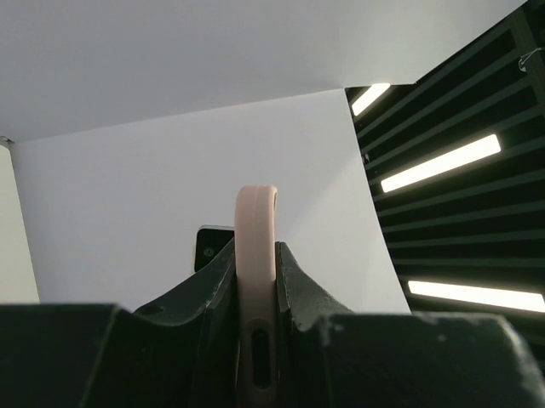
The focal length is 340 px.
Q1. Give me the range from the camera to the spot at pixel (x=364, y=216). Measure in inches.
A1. 41.1 inches

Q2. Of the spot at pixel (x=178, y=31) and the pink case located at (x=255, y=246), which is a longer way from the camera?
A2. The spot at pixel (x=178, y=31)

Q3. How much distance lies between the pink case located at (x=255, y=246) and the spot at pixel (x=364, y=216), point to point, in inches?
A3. 38.6 inches

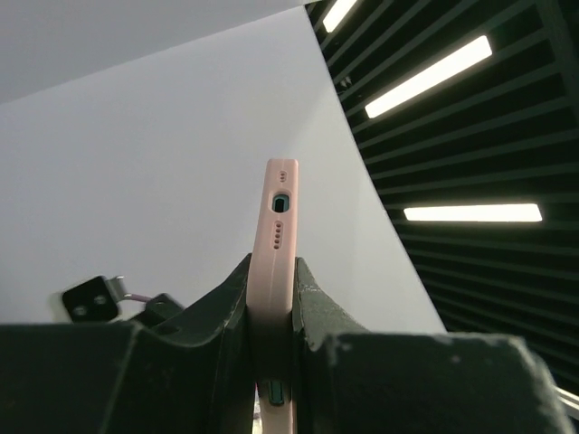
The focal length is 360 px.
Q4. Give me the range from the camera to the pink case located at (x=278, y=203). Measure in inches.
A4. 4.8 inches

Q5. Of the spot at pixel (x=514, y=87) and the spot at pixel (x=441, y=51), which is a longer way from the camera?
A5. The spot at pixel (x=441, y=51)

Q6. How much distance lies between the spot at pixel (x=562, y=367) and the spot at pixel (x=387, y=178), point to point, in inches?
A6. 69.3 inches

